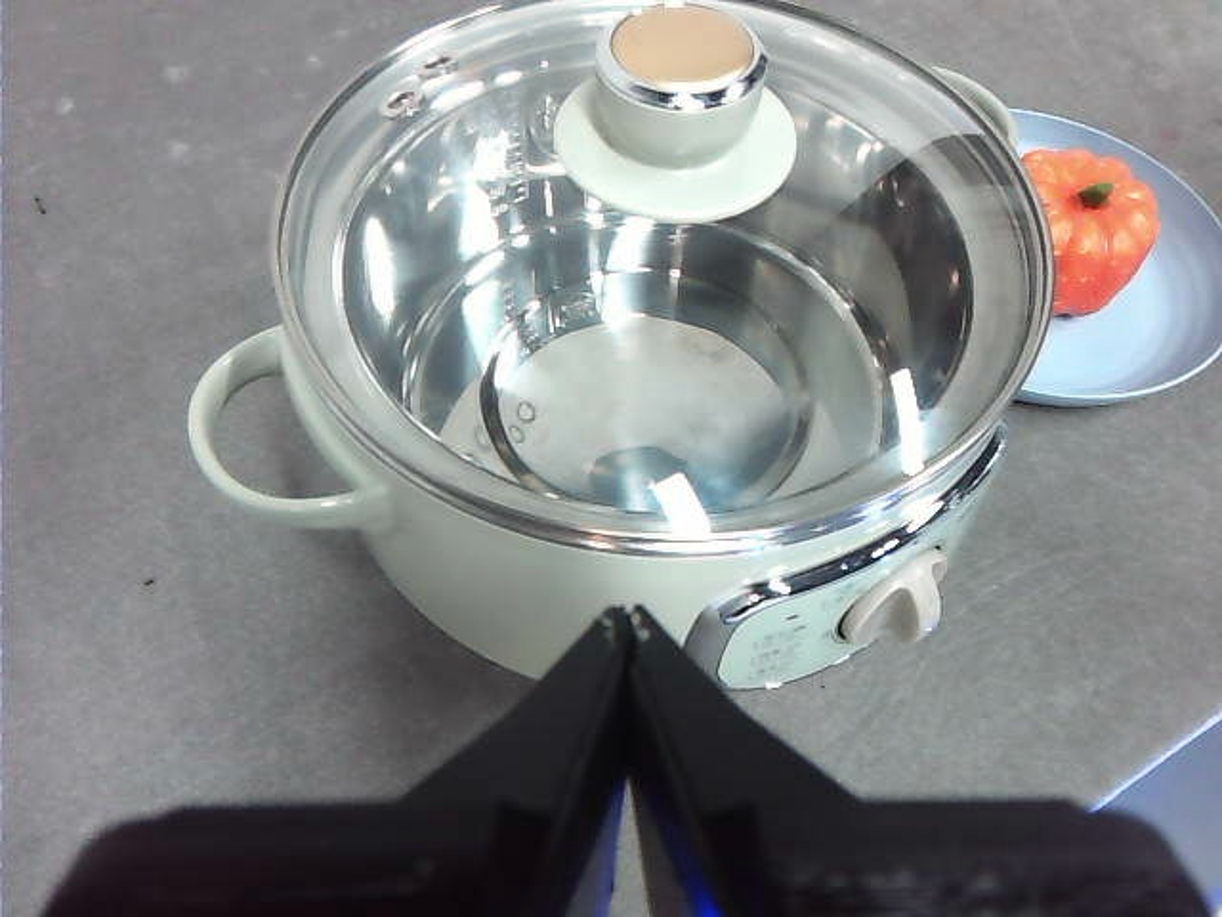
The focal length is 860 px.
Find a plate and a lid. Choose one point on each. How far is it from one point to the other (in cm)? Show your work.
Plate: pixel (1127, 352), depth ~ 42.4 cm
Lid: pixel (596, 373), depth ~ 35.9 cm
Difference in the image plane ~ 25.7 cm
Depth difference = 42.4 - 35.9 = 6.5 cm
Distance = sqrt(difference in the image plane**2 + depth difference**2) = sqrt(25.7**2 + 6.5**2) = 26.5 cm
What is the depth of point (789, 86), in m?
0.321
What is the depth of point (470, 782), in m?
0.082
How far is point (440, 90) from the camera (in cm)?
31.7
